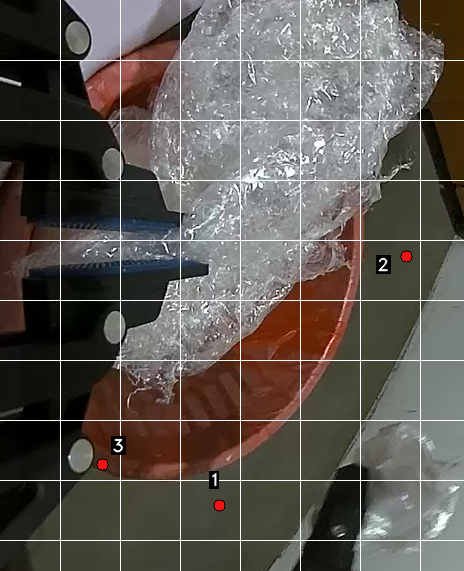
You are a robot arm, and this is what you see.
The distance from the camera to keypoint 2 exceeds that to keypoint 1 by 340 mm.
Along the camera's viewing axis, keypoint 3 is 214 mm out.
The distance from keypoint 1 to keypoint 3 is 980 mm.
